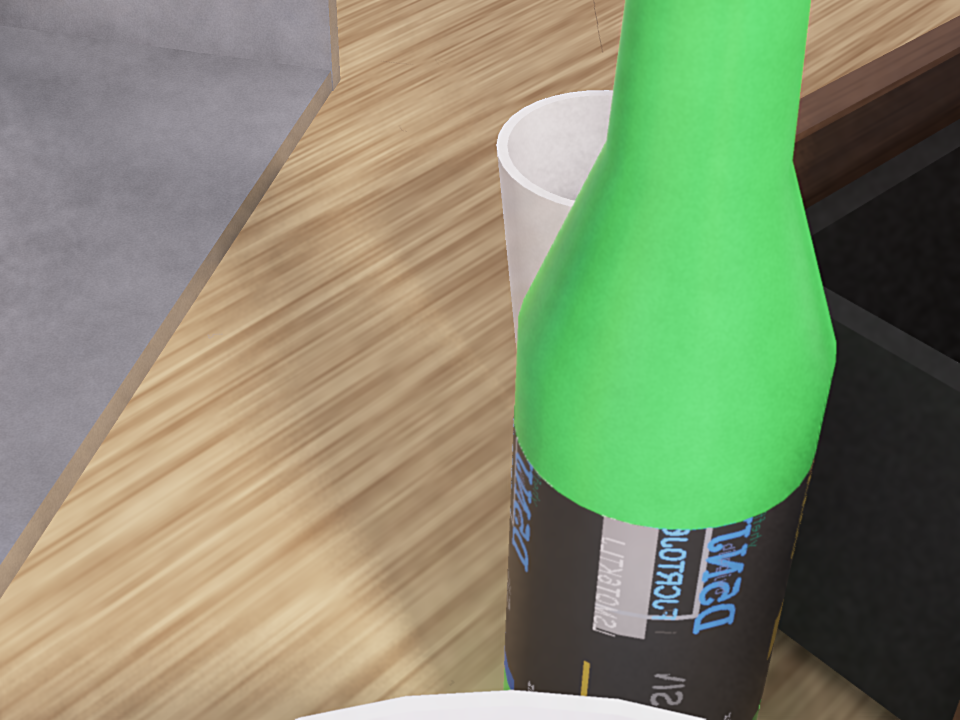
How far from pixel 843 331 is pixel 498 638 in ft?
0.434

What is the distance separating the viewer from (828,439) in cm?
34.4

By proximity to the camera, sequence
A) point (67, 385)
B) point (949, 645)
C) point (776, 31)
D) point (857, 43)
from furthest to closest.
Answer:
1. point (857, 43)
2. point (67, 385)
3. point (949, 645)
4. point (776, 31)

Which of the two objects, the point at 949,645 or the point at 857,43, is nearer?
the point at 949,645

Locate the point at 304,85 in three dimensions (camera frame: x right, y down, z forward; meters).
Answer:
(-0.072, -0.113, 0.607)

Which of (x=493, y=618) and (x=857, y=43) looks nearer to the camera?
(x=493, y=618)

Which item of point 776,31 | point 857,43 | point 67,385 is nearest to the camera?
point 776,31

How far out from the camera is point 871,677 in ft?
1.210

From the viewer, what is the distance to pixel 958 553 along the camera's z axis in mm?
328

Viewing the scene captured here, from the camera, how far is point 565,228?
0.266 metres

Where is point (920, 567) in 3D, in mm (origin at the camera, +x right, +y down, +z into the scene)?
(101, 48, 339)

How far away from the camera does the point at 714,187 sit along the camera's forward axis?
241 millimetres

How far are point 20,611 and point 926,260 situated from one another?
265 mm

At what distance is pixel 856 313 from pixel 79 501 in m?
0.234

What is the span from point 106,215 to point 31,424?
112mm

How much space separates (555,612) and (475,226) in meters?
0.269

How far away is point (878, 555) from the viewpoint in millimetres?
348

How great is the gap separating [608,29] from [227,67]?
0.571ft

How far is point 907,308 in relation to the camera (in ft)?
1.350

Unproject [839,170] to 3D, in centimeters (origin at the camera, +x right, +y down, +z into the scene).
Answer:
(8.8, -4.6, 36.1)

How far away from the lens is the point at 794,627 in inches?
15.11

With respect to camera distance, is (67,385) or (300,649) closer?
(300,649)

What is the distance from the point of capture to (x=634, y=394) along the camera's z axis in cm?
25.6
